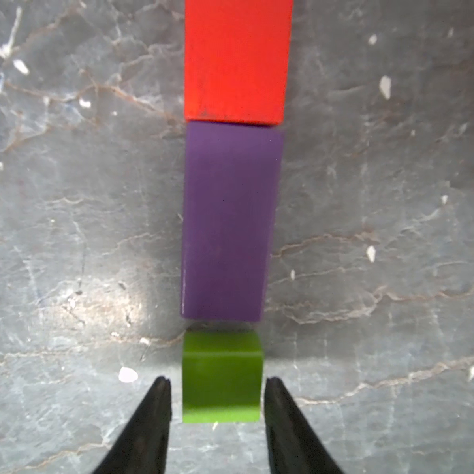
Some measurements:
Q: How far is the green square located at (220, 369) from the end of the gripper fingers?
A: 0.7 centimeters
